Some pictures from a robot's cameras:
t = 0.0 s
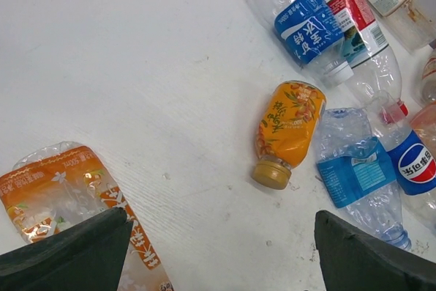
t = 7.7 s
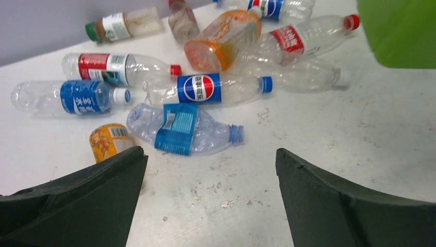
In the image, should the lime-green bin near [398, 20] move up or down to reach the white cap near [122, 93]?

down

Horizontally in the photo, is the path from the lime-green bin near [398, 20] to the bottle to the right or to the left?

left

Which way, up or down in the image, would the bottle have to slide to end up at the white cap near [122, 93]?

down

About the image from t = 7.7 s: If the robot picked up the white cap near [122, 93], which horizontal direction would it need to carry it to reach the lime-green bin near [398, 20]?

right

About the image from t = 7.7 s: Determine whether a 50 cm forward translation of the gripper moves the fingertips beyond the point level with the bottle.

yes

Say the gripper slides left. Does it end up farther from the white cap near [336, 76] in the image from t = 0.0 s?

yes

